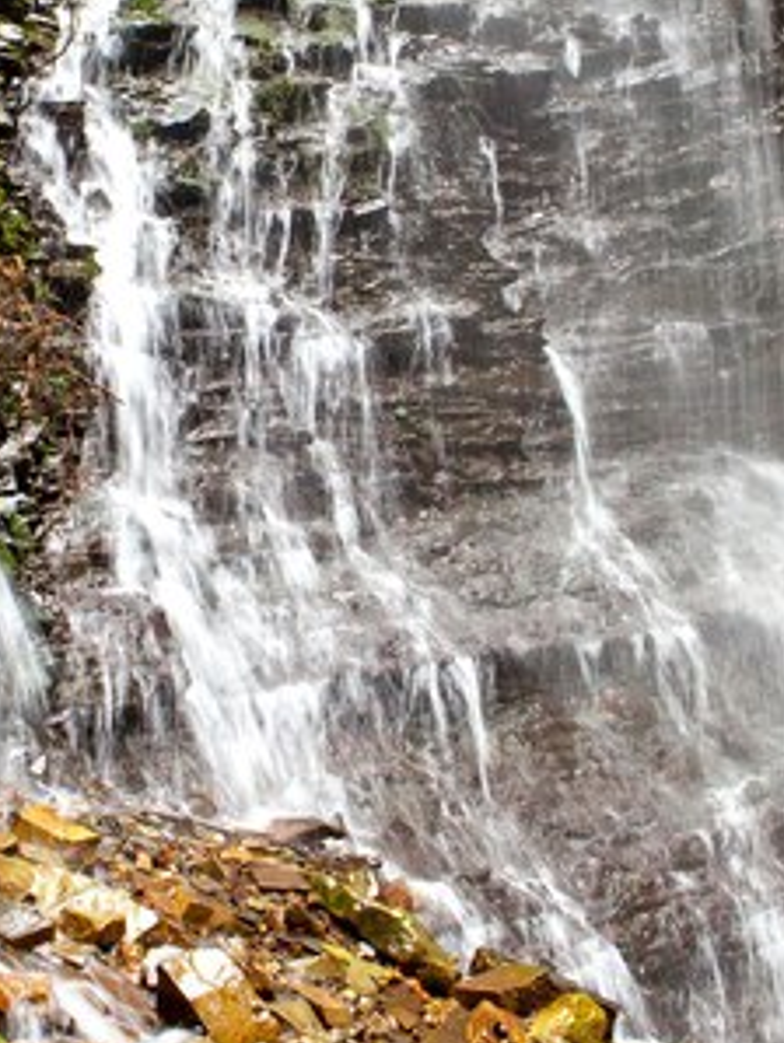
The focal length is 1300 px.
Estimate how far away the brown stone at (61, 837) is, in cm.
442.6
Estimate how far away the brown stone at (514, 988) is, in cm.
423.0
